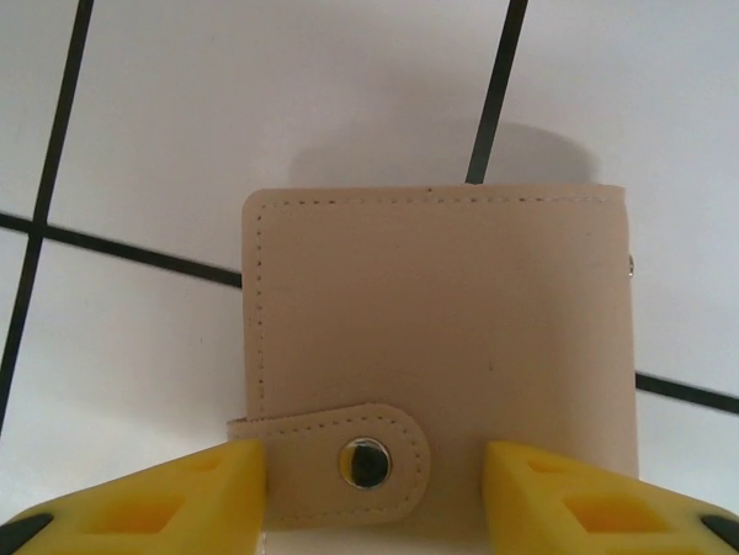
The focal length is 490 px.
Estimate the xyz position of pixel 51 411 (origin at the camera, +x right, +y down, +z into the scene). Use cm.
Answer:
(-7.8, 3.3, 11.7)

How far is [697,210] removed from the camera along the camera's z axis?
104 mm

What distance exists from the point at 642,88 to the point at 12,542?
0.440ft

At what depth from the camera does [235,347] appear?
11.3 cm

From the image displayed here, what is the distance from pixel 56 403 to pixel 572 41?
147mm

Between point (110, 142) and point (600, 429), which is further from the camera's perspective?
point (110, 142)

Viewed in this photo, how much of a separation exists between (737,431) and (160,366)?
13.0 centimetres

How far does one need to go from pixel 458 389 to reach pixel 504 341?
0.041 feet

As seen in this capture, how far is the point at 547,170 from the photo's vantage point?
0.351 ft

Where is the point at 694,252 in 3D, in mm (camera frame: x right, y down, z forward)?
(70, -5, 105)

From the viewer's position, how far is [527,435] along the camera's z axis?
92mm

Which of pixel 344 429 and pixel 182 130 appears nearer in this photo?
pixel 344 429

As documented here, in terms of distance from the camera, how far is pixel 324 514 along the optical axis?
0.091m

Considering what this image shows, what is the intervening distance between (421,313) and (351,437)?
0.027 metres

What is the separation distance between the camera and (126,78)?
0.115m

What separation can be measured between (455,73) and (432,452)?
8.0cm

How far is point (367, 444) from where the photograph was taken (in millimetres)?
91

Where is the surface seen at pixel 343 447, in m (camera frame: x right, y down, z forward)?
(-0.005, 0.032, 0.091)

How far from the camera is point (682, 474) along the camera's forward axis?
0.105 meters

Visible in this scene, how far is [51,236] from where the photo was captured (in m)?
0.117
